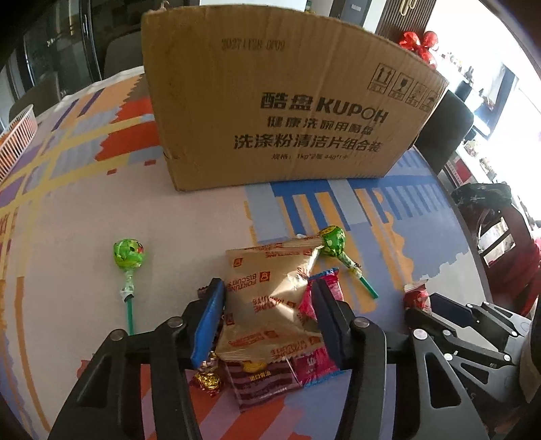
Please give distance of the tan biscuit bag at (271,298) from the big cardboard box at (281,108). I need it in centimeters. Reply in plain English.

The actual distance between the tan biscuit bag at (271,298) and the big cardboard box at (281,108) is close to 11.3 cm.

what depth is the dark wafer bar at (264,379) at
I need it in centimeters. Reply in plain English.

The camera sees the dark wafer bar at (264,379) at a depth of 10.9 cm.

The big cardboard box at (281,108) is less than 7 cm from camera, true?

Nope.

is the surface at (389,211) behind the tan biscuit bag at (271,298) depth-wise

Yep.

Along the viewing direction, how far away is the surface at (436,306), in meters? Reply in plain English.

Along the camera's viewing axis, the surface at (436,306) is 0.141 m out.

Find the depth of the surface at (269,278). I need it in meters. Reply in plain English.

The surface at (269,278) has a depth from the camera of 0.106 m.

